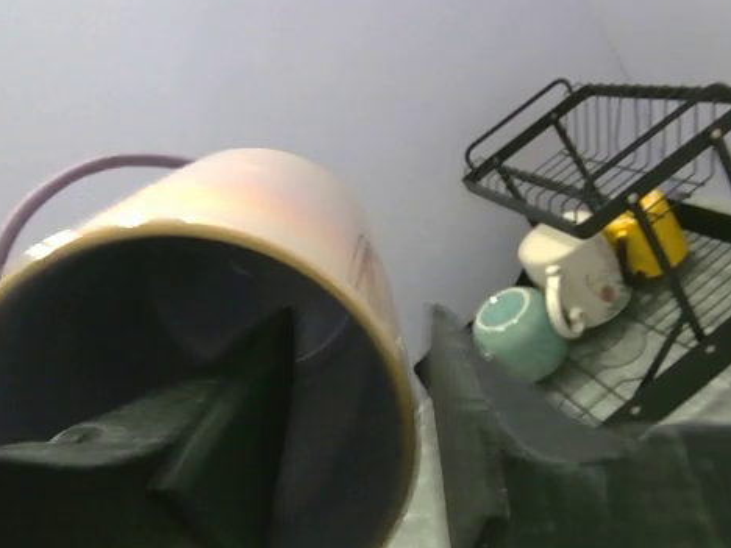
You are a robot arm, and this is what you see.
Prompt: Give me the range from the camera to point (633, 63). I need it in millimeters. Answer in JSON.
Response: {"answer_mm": 817}

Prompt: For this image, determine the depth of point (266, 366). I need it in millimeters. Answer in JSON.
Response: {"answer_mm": 111}

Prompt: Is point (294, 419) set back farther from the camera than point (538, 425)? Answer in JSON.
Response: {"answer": true}

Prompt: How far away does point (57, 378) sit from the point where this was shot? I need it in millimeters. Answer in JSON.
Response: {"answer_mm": 138}

